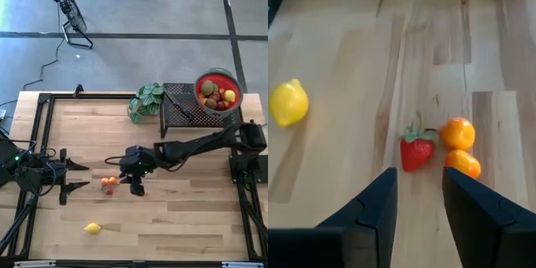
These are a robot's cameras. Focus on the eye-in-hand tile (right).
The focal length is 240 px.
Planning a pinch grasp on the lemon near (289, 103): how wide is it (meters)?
0.04 m

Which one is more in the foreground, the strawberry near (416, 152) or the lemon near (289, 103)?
the strawberry

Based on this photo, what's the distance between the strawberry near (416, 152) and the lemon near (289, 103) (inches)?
6 in

